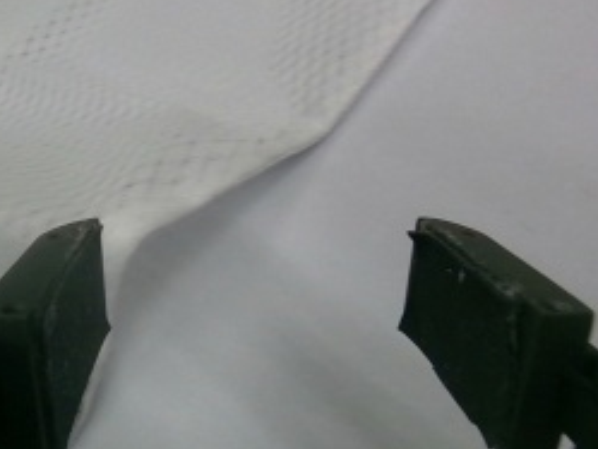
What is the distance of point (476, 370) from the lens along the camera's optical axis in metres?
0.09

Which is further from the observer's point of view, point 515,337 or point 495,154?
point 495,154

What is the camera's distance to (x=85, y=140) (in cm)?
19.3

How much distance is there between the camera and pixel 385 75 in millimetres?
205

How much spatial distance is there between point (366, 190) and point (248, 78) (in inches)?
2.73

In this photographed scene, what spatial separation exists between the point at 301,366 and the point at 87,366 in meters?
0.07

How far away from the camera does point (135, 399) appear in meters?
0.14

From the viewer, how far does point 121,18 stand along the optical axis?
9.04 inches

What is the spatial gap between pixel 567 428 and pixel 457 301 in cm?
2.4

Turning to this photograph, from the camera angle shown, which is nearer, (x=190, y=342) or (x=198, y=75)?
(x=190, y=342)

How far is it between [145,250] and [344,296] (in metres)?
0.07

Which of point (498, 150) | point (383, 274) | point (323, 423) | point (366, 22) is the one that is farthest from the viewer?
point (366, 22)

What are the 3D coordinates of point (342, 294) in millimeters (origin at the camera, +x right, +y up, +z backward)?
(12, -21, -157)

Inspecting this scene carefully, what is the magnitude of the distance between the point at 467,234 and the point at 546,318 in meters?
0.03

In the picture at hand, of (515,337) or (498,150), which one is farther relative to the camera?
(498,150)

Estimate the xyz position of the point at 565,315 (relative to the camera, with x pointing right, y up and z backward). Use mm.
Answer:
(35, -12, -75)

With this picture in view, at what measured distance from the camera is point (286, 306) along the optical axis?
0.15 meters

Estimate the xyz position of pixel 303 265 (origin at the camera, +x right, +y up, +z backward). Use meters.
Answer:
(0.001, -0.013, -0.162)

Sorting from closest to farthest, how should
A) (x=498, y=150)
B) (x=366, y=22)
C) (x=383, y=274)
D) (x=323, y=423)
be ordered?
1. (x=323, y=423)
2. (x=383, y=274)
3. (x=498, y=150)
4. (x=366, y=22)

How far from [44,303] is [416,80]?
169 mm

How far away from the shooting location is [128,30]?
225 millimetres

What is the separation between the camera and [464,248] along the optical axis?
0.09 m

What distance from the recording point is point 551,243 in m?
0.17
